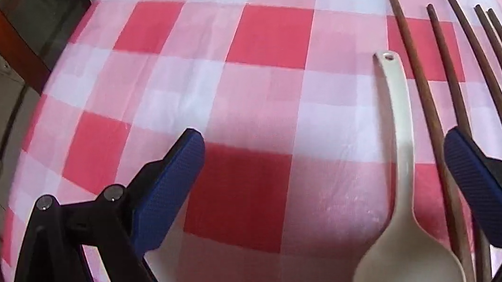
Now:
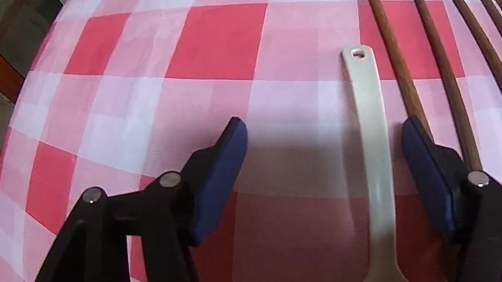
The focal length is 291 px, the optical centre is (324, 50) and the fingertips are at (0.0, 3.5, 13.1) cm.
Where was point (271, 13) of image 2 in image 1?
[317, 18]
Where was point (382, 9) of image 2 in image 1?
[406, 24]
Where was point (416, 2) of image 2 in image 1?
[431, 21]
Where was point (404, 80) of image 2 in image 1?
[421, 80]
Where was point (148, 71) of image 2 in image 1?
[208, 55]
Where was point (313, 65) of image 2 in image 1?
[352, 62]
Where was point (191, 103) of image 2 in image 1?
[251, 85]
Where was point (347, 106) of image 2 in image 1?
[378, 96]
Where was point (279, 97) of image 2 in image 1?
[326, 85]
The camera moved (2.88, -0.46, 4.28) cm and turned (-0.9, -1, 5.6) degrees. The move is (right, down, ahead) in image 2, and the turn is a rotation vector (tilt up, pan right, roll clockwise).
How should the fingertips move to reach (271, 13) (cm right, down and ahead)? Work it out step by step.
Same point in image 1: (317, 18)
Lens distortion: small
Corrected for the turn = (317, 18) rotated by (0.9, 1, -5.6) degrees = (319, 14)
Parallax in x = 319 - 271 = 48 px
Pixels from centre = 319 - 324 = -5 px
Depth = (focal length * move right - pixels from centre * move ahead) / parallax = (291 * 2.88 - (-5) * 4.28) / 48 = (838.08 - (-21.4)) / 48 = 859.48 / 48 = 17.9 cm
Right of the camera = (x - centre x) * depth / focal length = (271 - 324) * 17.9 / 291 = -3.3 cm
Down from the camera = (y - centre y) * depth / focal length = (13 - 50) * 17.9 / 291 = -2.3 cm
From the fingertips = (right, down, depth) - fingertips = (-3.3, -2.3, 17.9) - (0.0, 3.5, 13.1) = (-3.3, -5.8, 4.8) cm
Between the fingers? no
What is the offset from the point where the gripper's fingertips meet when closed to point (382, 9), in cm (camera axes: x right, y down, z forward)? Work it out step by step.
Same point in image 1: (406, 24)
Lens distortion: too large to triangulate
Estimated depth ~ 17.0 cm
Right of the camera = (x - centre x) * depth / focal length = (382 - 324) * 17.0 / 291 = 3.4 cm
Down from the camera = (y - centre y) * depth / focal length = (9 - 50) * 17.0 / 291 = -2.4 cm
From the fingertips = (right, down, depth) - fingertips = (3.4, -2.4, 17.0) - (0.0, 3.5, 13.1) = (3.4, -5.9, 3.9) cm
Between the fingers? no
